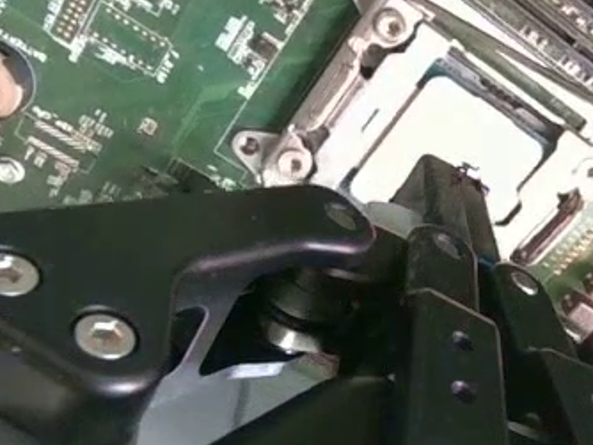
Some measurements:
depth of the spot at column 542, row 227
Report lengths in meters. 0.205 meters
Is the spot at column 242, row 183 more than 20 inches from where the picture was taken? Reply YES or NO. NO
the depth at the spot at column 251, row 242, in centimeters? 9.7 centimeters
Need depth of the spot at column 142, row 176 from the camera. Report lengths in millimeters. 214 millimeters
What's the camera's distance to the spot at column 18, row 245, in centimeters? 7.9 centimeters
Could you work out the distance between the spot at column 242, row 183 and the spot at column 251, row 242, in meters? 0.116 meters
